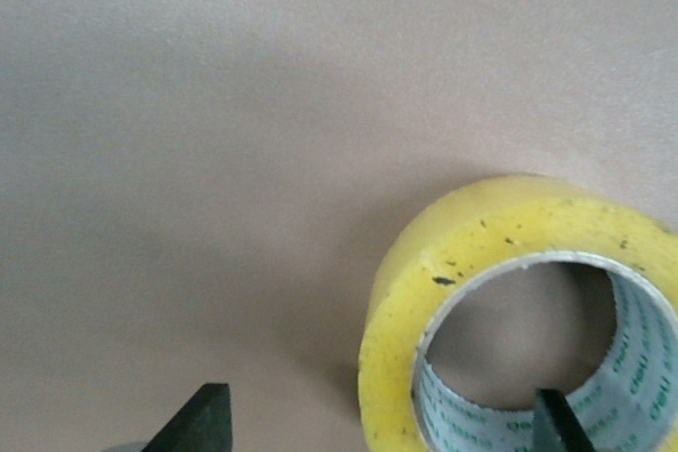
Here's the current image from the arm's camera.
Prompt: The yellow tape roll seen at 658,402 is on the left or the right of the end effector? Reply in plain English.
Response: Should be right.

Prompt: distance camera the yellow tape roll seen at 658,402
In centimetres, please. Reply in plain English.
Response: 15.8cm or so.

